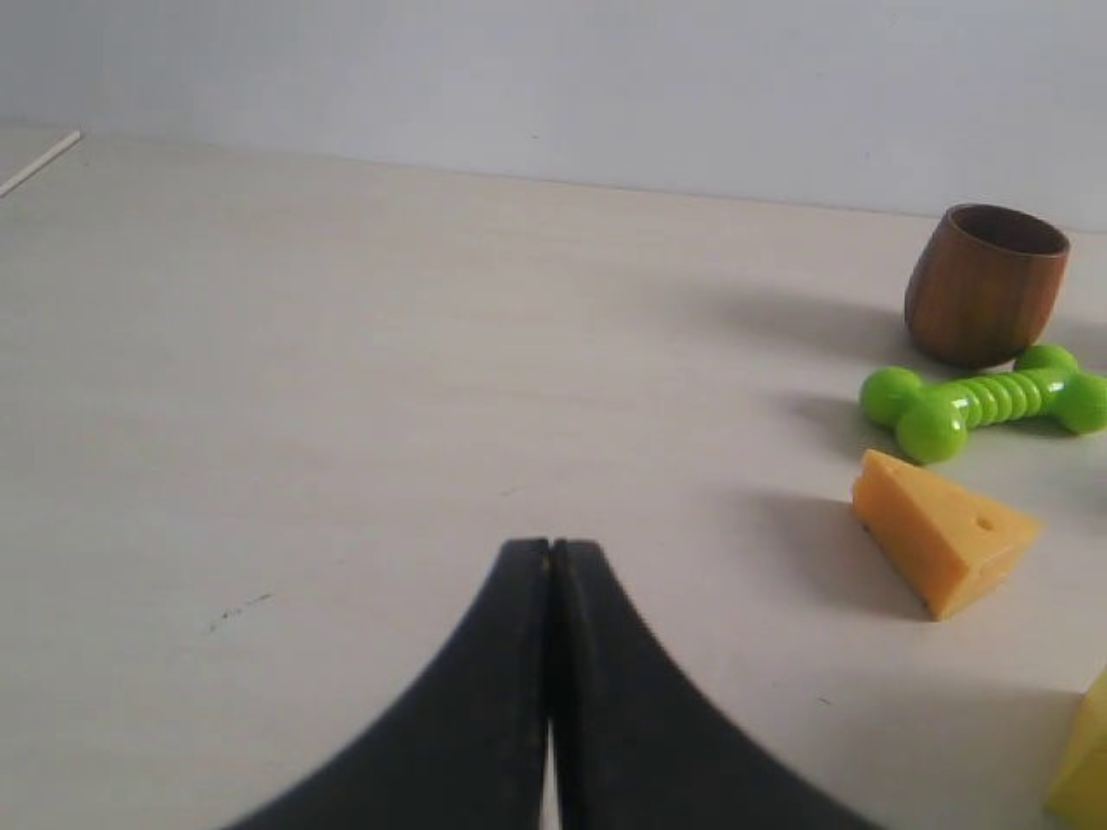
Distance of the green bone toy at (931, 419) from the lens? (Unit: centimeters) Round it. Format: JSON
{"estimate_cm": 33}
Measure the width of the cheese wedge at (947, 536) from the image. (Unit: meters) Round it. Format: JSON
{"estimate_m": 0.04}
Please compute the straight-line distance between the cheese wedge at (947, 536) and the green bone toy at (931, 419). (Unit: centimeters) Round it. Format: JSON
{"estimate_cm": 7}
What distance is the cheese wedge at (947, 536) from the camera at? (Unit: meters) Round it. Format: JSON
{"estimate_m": 0.27}
